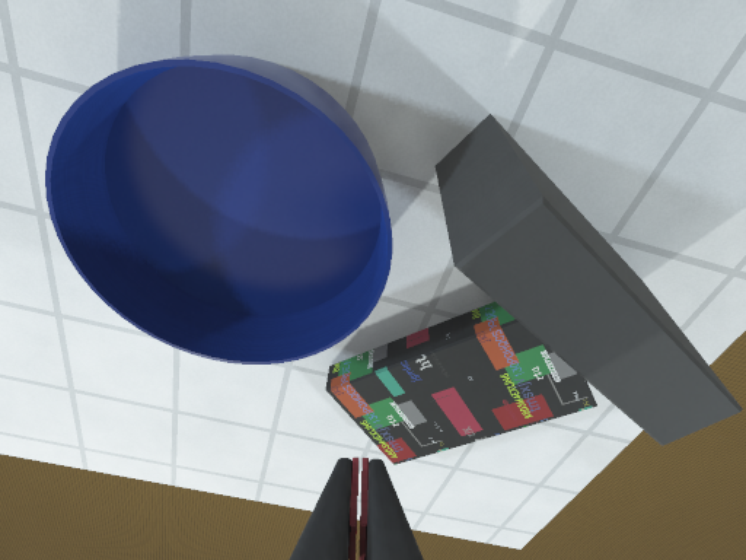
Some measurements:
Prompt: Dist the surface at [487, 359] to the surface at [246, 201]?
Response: 3.8 in

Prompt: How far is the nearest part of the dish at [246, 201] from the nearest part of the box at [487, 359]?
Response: 1.2 in

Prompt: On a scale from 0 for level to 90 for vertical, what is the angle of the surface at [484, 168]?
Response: 90 deg

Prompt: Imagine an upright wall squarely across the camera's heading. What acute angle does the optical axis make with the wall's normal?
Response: 55 deg

